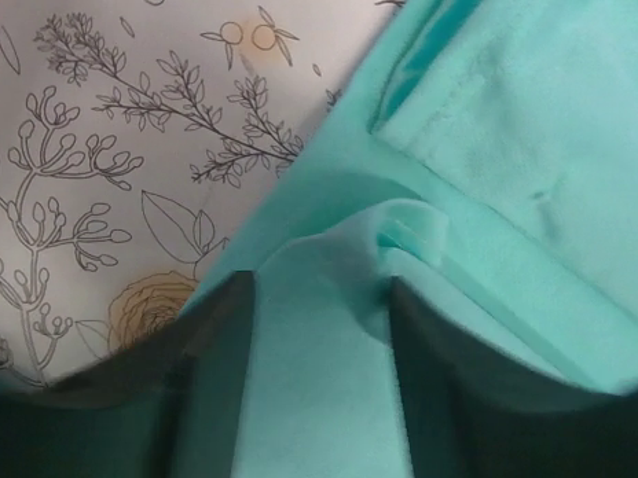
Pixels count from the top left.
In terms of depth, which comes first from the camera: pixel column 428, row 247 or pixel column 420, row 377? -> pixel column 420, row 377
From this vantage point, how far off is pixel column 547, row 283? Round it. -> ~18 centimetres
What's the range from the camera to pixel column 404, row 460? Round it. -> ~18 centimetres
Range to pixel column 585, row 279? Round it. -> ~18 centimetres
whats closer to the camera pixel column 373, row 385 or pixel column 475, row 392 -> pixel column 475, row 392
